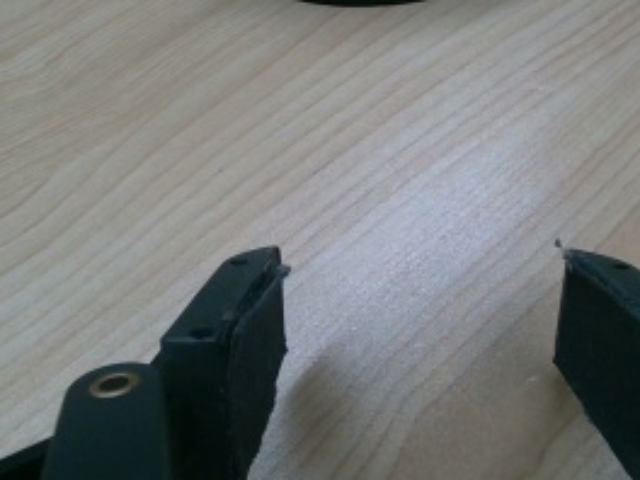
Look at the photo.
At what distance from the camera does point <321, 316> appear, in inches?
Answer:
4.8 inches.
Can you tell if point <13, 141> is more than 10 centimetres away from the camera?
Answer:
Yes.
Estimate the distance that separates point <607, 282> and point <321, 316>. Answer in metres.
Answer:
0.064 metres.
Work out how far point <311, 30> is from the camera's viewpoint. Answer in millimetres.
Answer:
176 millimetres.
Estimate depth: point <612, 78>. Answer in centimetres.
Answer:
14.4 centimetres.
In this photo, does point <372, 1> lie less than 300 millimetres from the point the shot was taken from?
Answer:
Yes.
